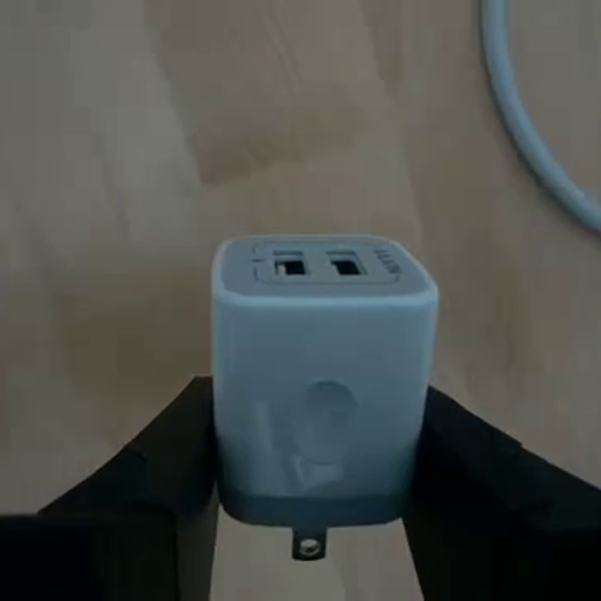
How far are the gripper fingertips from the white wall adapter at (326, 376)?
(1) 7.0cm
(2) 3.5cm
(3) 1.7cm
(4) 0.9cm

(2)

